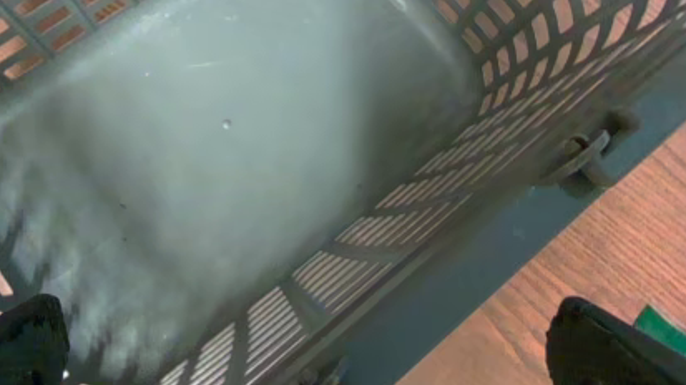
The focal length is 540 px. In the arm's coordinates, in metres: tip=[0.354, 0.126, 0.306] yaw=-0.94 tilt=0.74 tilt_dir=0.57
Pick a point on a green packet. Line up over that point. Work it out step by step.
Green packet: at (678, 334)
Where the gripper would land: (275, 303)
Error right in the image ~ 0.304 m
Error up in the image ~ -0.021 m
Image right, in the arm's axes = (cos(yaw), sin(yaw)) = (cos(-0.94), sin(-0.94)) = (0.590, -0.808)
Image up, in the arm's axes = (-sin(yaw), cos(yaw)) = (0.808, 0.590)
Move = error right * image right + error up * image up = 0.304 * (0.590, -0.808) + (-0.021) * (0.808, 0.590) = (0.162, -0.258) m
Target = tip + move = (0.354, 0.126) + (0.162, -0.258) = (0.516, -0.132) m
Distance to move = sqrt(0.162**2 + (-0.258)**2) = 0.305 m
Already lined up (within 0.02 m)? 0.305 >= 0.02, so no
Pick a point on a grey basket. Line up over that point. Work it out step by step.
Grey basket: at (216, 121)
Where the gripper would land: (275, 303)
Error right in the image ~ -0.047 m
Error up in the image ~ 0.129 m
Image right, in the arm's axes = (cos(yaw), sin(yaw)) = (cos(-0.94), sin(-0.94)) = (0.590, -0.808)
Image up, in the arm's axes = (-sin(yaw), cos(yaw)) = (0.808, 0.590)
Move = error right * image right + error up * image up = -0.047 * (0.590, -0.808) + 0.129 * (0.808, 0.590) = (0.077, 0.114) m
Target = tip + move = (0.354, 0.126) + (0.077, 0.114) = (0.431, 0.240) m
Distance to move = sqrt(0.077**2 + 0.114**2) = 0.138 m
Already lined up (within 0.02 m)? 0.138 >= 0.02, so no
